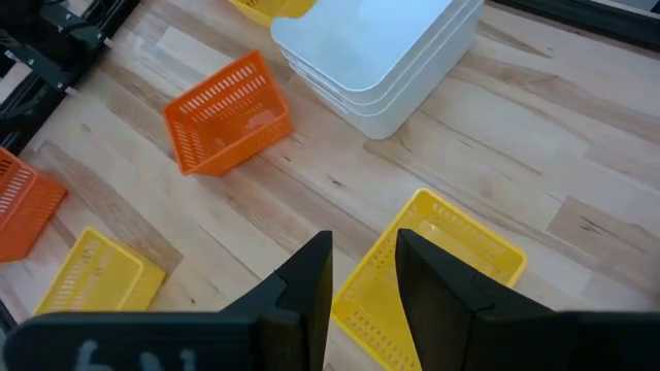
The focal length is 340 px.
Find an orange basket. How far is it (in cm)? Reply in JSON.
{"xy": [228, 117], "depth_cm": 47.3}
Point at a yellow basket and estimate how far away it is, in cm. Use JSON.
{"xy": [367, 308], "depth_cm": 36.0}
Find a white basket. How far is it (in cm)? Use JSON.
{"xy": [378, 125], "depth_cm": 37.6}
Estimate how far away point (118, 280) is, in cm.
45.8
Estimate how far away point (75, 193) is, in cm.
53.3
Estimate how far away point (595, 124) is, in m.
0.351
